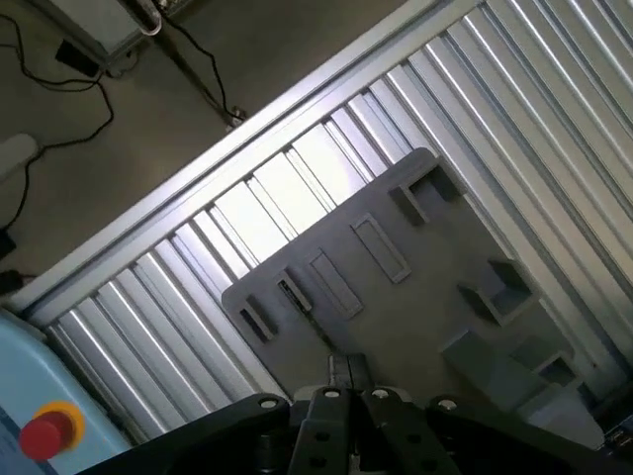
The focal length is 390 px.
I want the one farther from the camera, the holder plate seen at (x=396, y=298) or the spot at pixel (x=153, y=140). Answer in a sentence.
That's the spot at pixel (x=153, y=140).

Depth reading at the red stop button seen at (x=45, y=431)? I need it in inches. Answer in a sentence.
The red stop button seen at (x=45, y=431) sits about 10.2 inches away.

What depth does the camera see the spot at pixel (x=35, y=95) at? I need it in inches. Tell me briefly.
45.1 inches from the camera.

I'd like the distance from the camera to the spot at pixel (x=392, y=385). I need it in inches. Answer in a sentence.
Its depth is about 12.3 inches.

